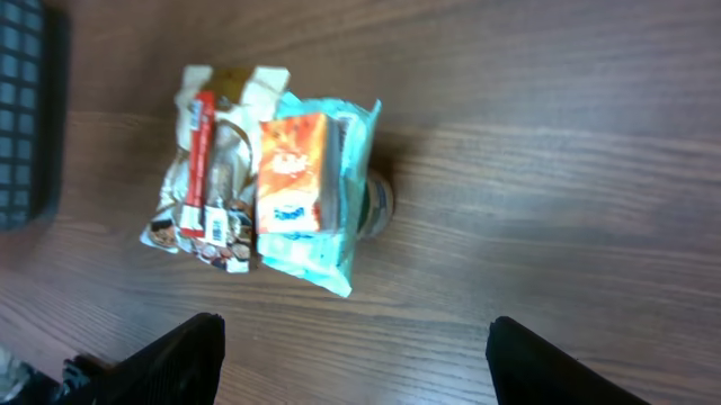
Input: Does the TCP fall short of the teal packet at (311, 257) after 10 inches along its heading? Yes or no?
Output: No.
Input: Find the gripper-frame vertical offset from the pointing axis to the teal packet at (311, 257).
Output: Down by 2.4 inches.
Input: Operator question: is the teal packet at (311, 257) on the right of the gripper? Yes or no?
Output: No.
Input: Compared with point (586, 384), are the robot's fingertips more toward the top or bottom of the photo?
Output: Top.
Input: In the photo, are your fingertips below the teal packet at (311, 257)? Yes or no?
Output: Yes.
